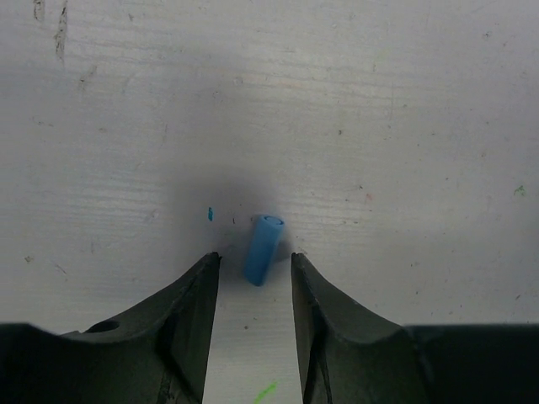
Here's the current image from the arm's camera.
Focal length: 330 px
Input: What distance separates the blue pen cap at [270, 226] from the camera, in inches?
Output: 5.6
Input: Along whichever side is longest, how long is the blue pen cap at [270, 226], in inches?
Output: 1.3
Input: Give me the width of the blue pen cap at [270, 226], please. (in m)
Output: 0.011
